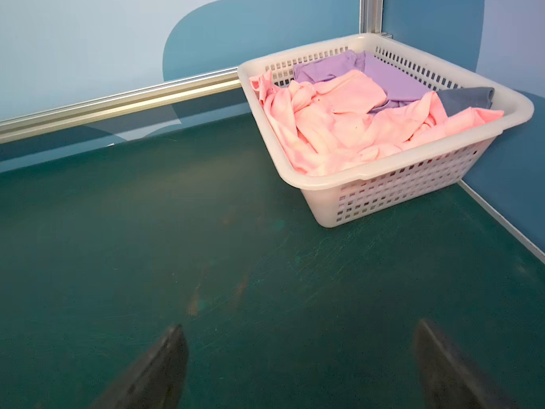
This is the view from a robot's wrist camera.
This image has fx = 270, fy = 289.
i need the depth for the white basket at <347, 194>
Around 26.9 centimeters
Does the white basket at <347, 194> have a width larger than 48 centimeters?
No
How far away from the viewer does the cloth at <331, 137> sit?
Around 32.7 centimeters
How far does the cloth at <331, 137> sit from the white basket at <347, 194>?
Around 8.6 centimeters
